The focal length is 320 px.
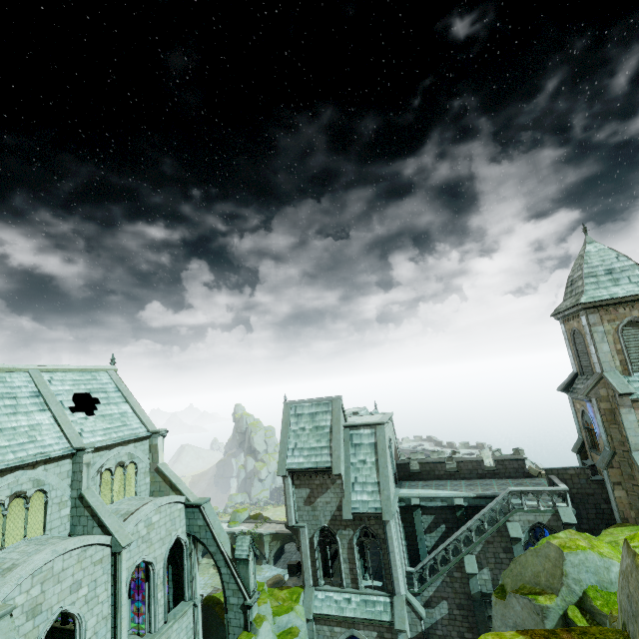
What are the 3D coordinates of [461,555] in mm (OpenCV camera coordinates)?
(9936, 16490, 22312)

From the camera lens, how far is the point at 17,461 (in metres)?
17.2

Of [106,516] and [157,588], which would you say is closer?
[106,516]

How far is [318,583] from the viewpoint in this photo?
2461cm

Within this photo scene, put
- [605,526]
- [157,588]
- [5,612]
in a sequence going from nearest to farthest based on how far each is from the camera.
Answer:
[5,612] < [157,588] < [605,526]

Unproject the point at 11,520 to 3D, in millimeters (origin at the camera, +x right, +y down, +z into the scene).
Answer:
(-25367, 16569, 26312)

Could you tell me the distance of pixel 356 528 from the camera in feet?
80.0

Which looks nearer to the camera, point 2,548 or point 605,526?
point 2,548

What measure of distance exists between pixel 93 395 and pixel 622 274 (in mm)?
40106

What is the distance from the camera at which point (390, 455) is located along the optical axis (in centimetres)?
2970

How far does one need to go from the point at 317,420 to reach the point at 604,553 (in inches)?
765

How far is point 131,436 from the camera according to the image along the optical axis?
77.9 feet

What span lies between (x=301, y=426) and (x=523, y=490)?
16.9 meters

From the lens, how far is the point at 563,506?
21109mm

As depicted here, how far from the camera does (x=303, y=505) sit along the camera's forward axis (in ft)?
85.3

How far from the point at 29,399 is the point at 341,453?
72.8ft

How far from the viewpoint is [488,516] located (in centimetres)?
2366

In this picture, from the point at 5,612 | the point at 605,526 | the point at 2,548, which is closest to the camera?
the point at 5,612

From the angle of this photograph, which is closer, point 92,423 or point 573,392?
point 92,423

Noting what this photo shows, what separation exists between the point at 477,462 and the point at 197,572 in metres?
23.9

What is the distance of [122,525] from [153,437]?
730cm

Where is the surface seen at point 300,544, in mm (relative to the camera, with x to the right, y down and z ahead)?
(-1555, 17981, 25516)

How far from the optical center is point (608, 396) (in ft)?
70.6
